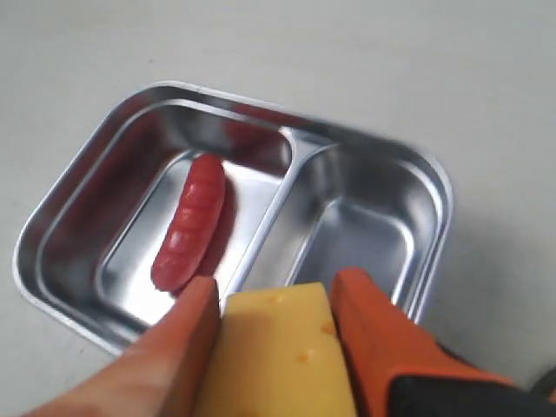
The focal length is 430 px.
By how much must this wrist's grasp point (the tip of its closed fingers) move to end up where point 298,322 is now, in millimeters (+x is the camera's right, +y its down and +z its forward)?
(4, -3, -20)

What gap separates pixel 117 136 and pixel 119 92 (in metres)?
0.102

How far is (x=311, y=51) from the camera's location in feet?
1.143

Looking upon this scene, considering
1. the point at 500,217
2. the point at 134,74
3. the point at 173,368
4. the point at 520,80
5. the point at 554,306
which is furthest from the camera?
the point at 134,74

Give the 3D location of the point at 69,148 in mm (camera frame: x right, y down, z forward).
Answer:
(-171, -34, 355)

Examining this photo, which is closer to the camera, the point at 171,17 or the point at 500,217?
the point at 500,217

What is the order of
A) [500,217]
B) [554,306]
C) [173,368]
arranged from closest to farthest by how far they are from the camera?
[173,368], [554,306], [500,217]

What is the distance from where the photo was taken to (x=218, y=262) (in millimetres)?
278

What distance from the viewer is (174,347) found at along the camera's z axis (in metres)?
0.080

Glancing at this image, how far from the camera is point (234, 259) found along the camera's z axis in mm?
277

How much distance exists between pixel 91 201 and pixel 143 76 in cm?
14.2

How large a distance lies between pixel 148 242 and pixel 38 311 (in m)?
0.084

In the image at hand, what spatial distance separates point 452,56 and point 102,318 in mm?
299

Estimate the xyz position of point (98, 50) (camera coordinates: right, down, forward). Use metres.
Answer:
(-0.167, -0.131, 0.405)

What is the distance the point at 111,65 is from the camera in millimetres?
392

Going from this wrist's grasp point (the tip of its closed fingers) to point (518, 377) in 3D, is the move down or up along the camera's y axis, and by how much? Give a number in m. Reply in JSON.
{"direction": "down", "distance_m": 0.060}

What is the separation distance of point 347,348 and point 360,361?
0.013m

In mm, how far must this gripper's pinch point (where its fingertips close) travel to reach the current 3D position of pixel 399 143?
132

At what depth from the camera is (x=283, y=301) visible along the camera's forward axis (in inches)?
4.31

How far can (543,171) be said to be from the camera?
0.262 m

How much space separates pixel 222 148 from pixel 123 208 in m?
0.082

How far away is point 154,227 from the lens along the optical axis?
301 millimetres

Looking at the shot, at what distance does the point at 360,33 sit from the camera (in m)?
0.347

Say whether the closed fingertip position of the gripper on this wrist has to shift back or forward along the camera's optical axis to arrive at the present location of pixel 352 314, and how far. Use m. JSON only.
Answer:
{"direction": "back", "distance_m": 0.021}

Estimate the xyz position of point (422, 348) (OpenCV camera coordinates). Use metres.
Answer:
(0.026, 0.029, 0.078)

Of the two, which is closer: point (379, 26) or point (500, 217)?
point (500, 217)

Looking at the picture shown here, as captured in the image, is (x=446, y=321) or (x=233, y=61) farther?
(x=233, y=61)
